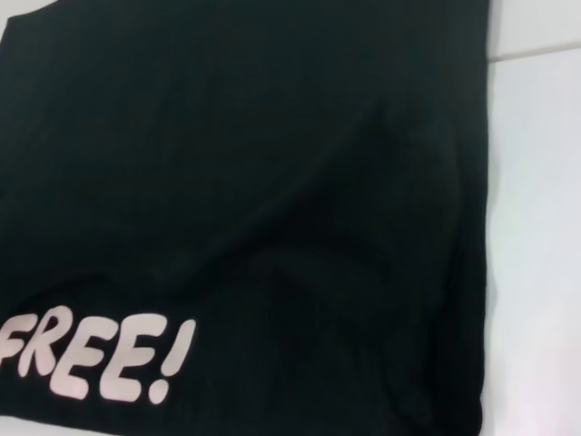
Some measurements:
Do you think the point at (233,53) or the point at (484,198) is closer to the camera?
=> point at (484,198)
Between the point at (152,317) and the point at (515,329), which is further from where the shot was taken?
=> point at (152,317)
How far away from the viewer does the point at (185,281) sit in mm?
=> 349
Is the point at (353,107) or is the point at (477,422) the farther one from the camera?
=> point at (353,107)
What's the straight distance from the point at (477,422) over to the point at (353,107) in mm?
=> 202
